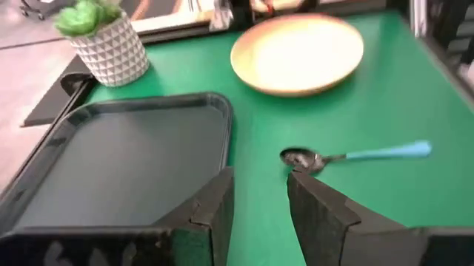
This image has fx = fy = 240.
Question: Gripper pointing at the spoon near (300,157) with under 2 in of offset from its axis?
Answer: No

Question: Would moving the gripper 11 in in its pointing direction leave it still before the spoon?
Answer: No

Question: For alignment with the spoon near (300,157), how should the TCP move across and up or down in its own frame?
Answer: Right 3.1 in / down 3.8 in

